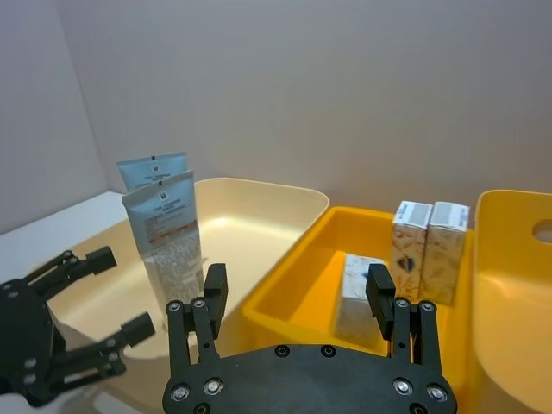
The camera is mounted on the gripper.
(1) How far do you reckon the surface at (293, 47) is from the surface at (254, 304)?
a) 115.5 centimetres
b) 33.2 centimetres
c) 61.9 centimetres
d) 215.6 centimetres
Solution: b
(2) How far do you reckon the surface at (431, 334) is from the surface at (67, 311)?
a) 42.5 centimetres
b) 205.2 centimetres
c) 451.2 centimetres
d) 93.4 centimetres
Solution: a
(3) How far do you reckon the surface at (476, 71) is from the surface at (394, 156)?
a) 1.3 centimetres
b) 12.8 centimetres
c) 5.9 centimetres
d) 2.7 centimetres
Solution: b
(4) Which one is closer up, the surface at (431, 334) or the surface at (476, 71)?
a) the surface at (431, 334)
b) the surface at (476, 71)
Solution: a
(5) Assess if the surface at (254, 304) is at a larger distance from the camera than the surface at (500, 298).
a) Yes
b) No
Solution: b
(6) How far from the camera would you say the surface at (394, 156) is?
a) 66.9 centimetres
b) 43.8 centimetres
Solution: b
